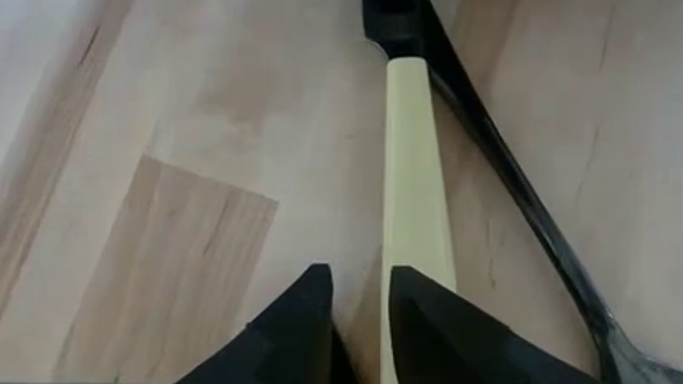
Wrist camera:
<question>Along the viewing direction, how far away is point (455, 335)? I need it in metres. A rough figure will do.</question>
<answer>That's 0.07 metres.</answer>
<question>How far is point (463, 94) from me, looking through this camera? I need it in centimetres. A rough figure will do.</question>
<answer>I'd estimate 14 centimetres.</answer>
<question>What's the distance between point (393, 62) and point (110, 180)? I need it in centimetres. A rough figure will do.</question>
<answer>approx 9 centimetres</answer>
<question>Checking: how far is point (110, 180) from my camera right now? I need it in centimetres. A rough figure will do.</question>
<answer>Roughly 15 centimetres.</answer>
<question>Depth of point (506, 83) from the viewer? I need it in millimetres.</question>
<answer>143 millimetres from the camera.</answer>
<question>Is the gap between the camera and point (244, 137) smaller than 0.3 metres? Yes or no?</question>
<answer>Yes.</answer>
